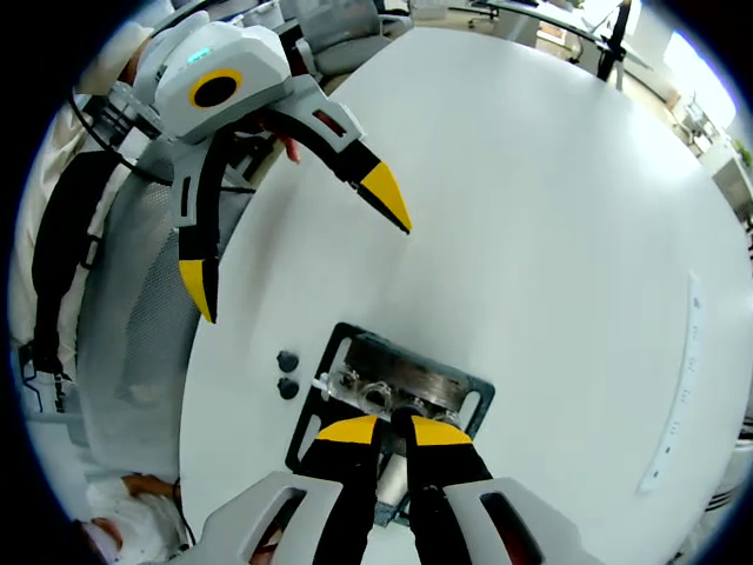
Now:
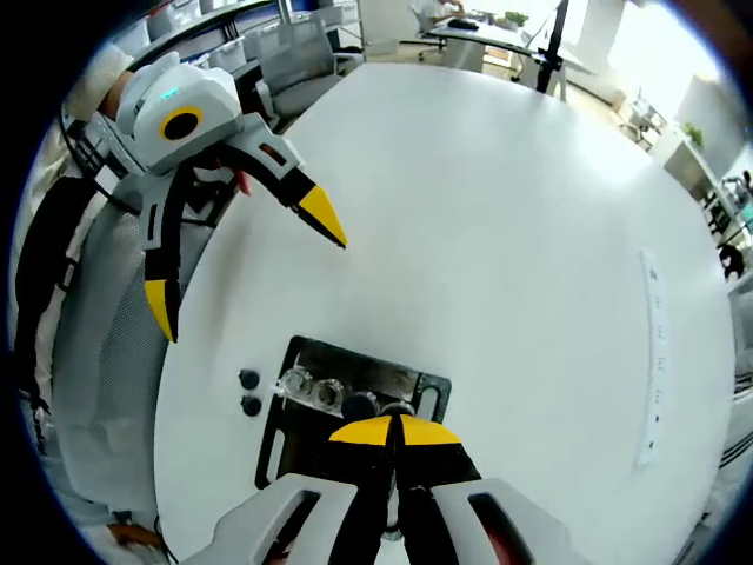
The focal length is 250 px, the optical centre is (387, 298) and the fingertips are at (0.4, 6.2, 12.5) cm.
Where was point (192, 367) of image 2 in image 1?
[227, 342]
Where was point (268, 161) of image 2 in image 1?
[324, 131]
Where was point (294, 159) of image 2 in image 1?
[355, 130]
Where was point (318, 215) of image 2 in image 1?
[381, 196]
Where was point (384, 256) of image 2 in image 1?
[442, 245]
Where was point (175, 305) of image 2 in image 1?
[214, 286]
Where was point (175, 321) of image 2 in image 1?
[214, 303]
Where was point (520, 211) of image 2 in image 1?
[578, 212]
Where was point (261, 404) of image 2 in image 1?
[298, 388]
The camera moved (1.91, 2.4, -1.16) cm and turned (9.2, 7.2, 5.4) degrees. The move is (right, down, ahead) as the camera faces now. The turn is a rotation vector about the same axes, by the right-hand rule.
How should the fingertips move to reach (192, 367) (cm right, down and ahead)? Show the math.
Match in image 1: (227, 342)
Lens distortion: too large to triangulate
Estimated depth ≈ 20.0 cm
Right of the camera ≈ -21.0 cm
Down from the camera ≈ 7.5 cm
From the fingertips = (right, down, depth) - fingertips = (-21.0, 7.5, 20.0) - (0.4, 6.2, 12.5) = (-21.4, 1.3, 7.5) cm
Is that point where the fingertips would close? no
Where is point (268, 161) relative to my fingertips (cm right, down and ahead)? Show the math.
Match in image 1: (324, 131)
Lens distortion: too large to triangulate
Estimated depth ≈ 14.3 cm
Right of the camera ≈ -8.4 cm
Down from the camera ≈ -9.7 cm
From the fingertips = (right, down, depth) - fingertips = (-8.4, -9.7, 14.3) - (0.4, 6.2, 12.5) = (-8.8, -15.9, 1.8) cm
Is that point where the fingertips would close? no
